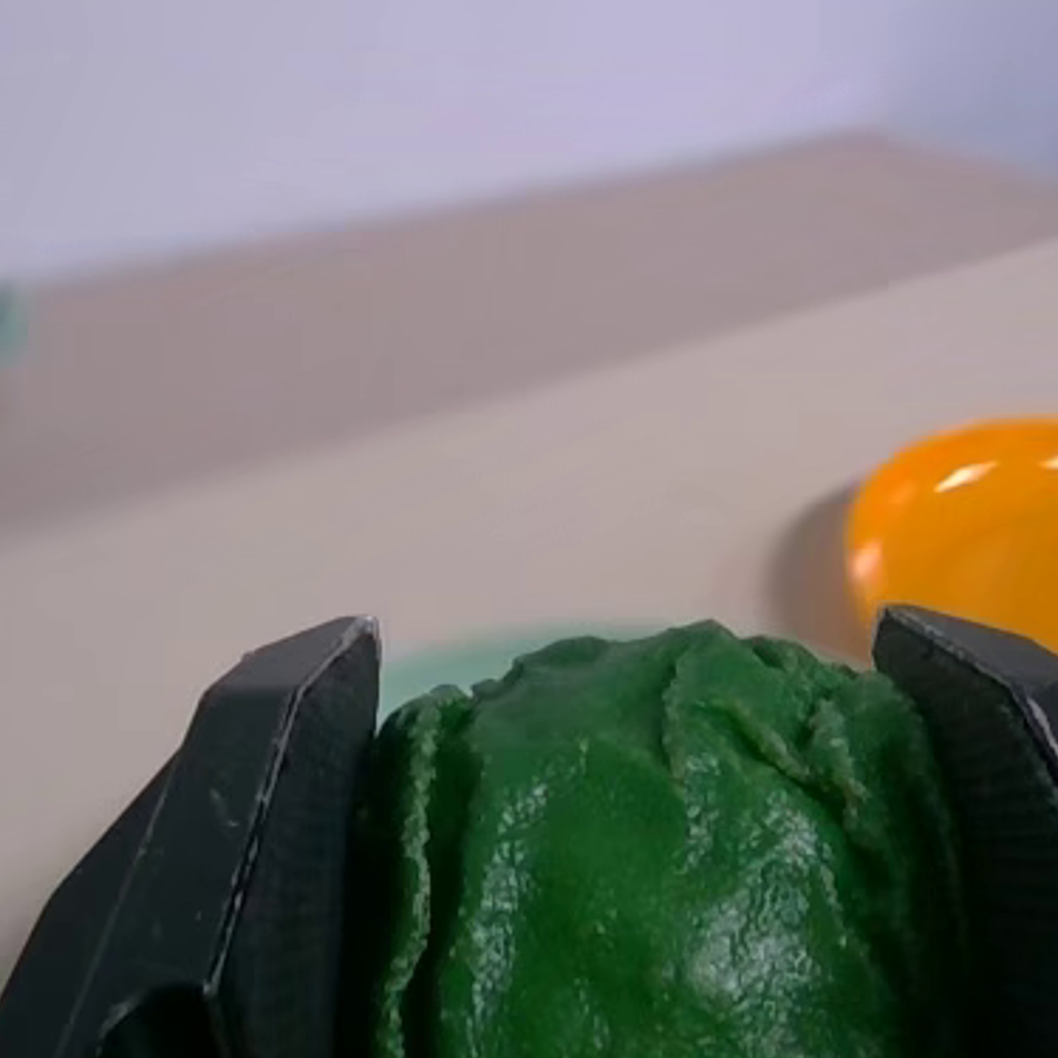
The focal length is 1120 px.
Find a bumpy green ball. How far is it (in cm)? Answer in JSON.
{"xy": [660, 980], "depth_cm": 6.8}
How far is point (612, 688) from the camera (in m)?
0.087
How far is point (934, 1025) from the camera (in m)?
0.073
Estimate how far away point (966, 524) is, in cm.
31.6
